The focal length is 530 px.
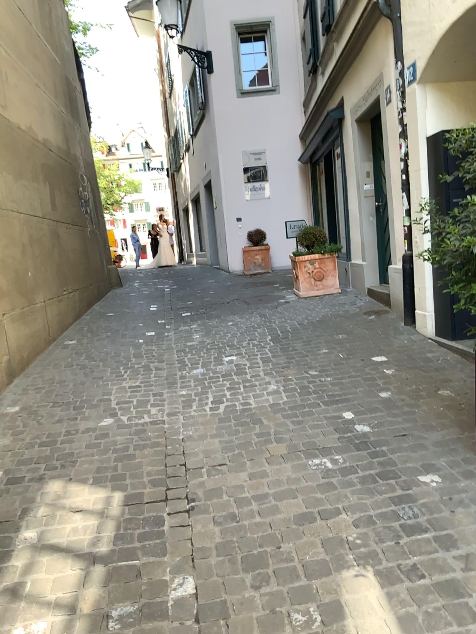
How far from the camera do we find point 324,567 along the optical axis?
76.9 inches

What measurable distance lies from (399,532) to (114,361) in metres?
3.29

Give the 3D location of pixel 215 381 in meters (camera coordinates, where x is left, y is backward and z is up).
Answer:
(0.18, -4.06, -0.51)

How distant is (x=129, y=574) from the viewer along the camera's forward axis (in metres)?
2.02

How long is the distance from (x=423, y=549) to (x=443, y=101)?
12.3 feet

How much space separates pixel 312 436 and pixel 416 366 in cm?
132

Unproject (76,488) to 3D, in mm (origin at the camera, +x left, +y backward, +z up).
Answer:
(811, -2646, -865)

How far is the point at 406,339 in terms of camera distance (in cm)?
461

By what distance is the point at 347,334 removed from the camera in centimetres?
498

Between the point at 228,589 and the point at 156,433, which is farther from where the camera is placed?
the point at 156,433

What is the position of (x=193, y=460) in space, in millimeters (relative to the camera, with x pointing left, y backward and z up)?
(247, -2863, -789)

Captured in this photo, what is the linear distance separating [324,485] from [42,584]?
126 cm

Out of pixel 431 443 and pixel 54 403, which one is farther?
pixel 54 403

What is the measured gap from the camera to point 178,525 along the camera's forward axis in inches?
90.8

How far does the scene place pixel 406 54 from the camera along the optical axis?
4.43 meters

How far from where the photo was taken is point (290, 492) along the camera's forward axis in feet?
8.05

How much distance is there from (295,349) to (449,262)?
2.40m

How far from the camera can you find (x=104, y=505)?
8.15 ft

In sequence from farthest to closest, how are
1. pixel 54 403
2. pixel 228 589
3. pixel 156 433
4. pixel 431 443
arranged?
1. pixel 54 403
2. pixel 156 433
3. pixel 431 443
4. pixel 228 589

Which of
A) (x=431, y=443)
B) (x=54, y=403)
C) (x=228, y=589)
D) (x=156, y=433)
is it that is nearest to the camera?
(x=228, y=589)

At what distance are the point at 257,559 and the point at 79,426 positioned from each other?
1.78 metres

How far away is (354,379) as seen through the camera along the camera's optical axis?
12.5 ft
